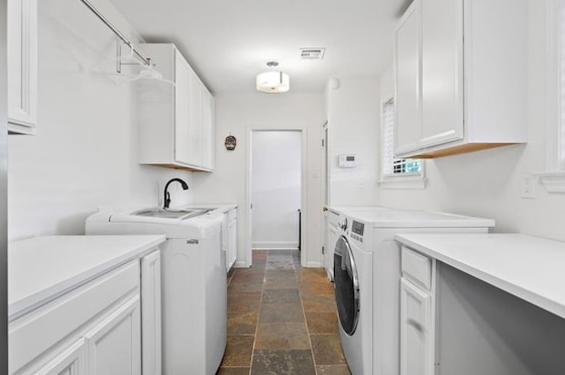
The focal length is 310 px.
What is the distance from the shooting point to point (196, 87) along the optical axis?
10.9 ft

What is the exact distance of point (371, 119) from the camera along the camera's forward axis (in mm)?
3687

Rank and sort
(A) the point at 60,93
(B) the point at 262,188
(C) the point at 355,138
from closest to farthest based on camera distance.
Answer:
(A) the point at 60,93 < (C) the point at 355,138 < (B) the point at 262,188

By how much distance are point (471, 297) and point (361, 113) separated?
284cm

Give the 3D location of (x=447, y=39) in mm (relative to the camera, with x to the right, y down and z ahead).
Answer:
(845, -756, 1597)

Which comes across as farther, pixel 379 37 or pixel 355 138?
pixel 355 138

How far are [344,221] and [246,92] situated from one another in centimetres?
295

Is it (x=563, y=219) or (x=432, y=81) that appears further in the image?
(x=432, y=81)

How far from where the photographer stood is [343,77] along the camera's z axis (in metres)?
3.67

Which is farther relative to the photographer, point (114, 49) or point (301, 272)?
point (301, 272)

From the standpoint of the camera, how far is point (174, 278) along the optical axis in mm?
1582

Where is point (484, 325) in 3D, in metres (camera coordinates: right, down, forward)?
(0.78, 0.53, 1.17)

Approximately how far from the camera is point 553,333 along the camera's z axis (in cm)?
116

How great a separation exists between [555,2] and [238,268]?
395cm

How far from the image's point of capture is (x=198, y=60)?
325cm

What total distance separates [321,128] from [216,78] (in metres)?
1.56

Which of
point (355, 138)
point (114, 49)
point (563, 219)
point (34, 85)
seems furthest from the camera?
point (355, 138)

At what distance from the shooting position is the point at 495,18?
4.76 feet

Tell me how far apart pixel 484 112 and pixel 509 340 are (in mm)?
984

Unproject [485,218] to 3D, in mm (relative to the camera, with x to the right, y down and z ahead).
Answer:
(1160, 177, 1748)

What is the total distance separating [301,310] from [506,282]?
2.23 m

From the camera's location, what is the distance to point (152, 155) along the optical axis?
2.63 metres

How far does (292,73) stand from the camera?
141 inches
